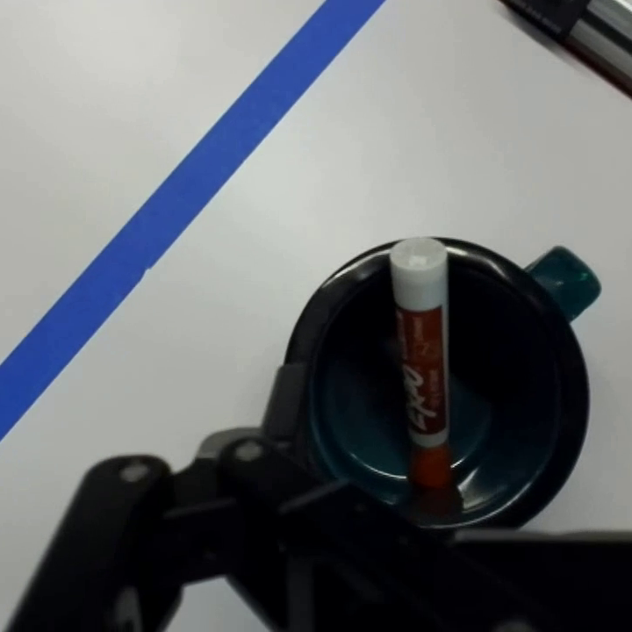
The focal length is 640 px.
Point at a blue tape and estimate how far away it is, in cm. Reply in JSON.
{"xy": [27, 371], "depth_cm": 29.8}
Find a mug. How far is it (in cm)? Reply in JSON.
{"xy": [499, 380], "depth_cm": 27.3}
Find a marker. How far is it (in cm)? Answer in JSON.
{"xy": [417, 257], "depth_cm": 20.5}
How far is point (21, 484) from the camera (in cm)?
29.1
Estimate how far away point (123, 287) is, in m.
0.306
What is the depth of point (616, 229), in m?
0.322
